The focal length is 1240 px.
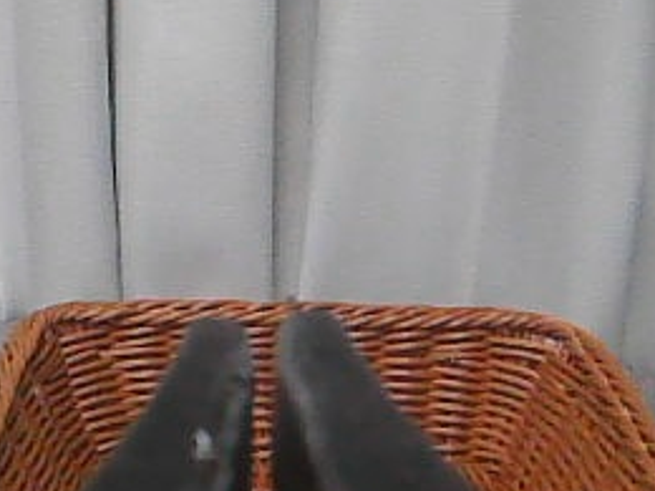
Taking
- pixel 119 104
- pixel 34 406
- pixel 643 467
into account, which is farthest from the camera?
pixel 119 104

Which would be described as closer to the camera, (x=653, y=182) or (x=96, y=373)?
(x=96, y=373)

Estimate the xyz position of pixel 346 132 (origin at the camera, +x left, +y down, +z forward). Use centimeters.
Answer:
(-1.0, -5.7, 62.6)

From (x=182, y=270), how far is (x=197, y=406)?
0.564 metres

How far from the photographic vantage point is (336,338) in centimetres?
10.8

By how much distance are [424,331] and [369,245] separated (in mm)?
121

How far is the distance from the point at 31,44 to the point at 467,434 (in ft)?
0.912

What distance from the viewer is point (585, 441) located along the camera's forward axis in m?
0.483

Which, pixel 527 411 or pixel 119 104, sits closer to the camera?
pixel 527 411

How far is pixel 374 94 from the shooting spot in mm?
617

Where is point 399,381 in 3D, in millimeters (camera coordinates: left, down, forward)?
(-30, 57, 541)

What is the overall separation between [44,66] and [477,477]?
0.926 feet

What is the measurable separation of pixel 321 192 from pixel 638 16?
18.0cm

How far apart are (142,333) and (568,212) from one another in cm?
23.8

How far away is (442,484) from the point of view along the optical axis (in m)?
0.084

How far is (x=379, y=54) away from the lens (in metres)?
0.609

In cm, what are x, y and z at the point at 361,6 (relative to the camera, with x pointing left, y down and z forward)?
(-1.7, -11.7, 60.0)

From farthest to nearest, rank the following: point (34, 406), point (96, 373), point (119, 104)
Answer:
point (119, 104) → point (96, 373) → point (34, 406)

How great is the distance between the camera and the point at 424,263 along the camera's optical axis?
65.5 cm

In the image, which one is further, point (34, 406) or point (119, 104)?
point (119, 104)

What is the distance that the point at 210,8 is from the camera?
23.40 inches

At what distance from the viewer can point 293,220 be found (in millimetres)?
655

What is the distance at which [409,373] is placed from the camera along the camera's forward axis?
1.773 ft
